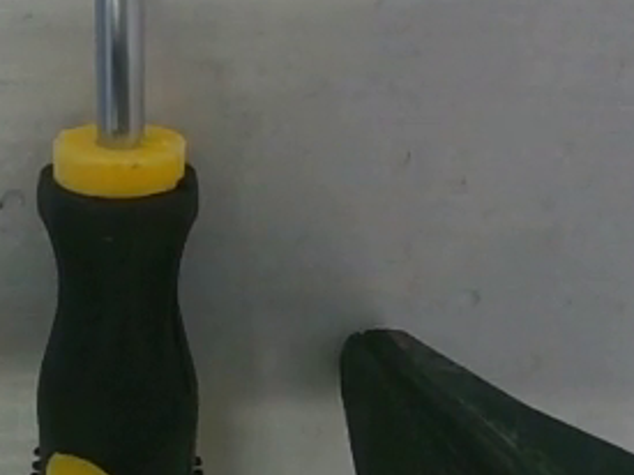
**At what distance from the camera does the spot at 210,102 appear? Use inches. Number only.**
5.2

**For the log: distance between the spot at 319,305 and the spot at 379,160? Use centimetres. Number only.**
2.4

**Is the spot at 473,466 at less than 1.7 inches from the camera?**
Nope.

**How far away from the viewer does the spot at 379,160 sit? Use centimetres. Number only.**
14.0

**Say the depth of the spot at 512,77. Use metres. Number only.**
0.137

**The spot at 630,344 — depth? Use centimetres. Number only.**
16.0

